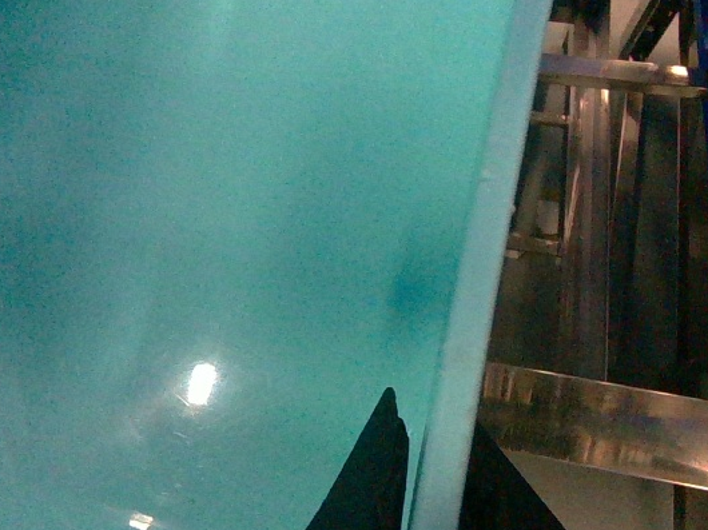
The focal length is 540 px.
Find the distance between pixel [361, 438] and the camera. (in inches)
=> 3.1
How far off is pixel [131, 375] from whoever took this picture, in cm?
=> 16.5
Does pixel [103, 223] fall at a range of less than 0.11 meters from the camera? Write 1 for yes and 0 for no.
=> 0
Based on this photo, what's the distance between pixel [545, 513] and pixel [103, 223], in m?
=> 0.162
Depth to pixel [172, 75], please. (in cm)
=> 18.7
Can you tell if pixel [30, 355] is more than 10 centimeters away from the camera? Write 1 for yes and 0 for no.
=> 1
